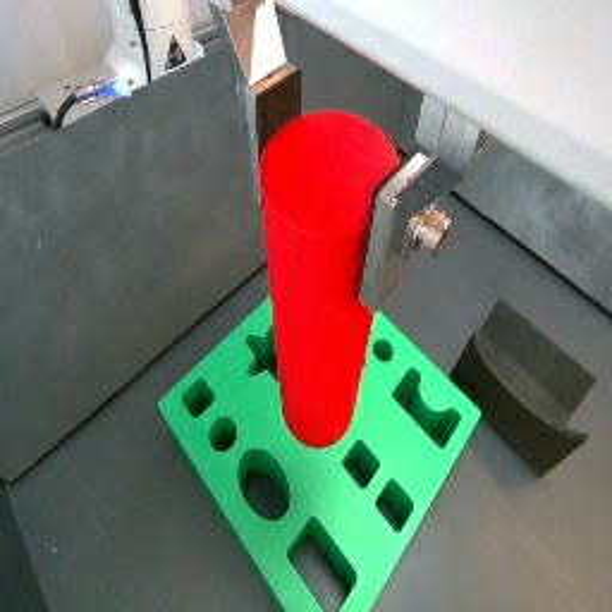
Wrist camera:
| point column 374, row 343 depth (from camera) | 406 mm |
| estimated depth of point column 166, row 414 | 358 mm |
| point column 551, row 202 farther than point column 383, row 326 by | 77 mm |
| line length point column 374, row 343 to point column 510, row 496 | 182 mm |
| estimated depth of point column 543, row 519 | 374 mm |
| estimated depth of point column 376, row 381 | 383 mm |
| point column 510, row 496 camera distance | 384 mm |
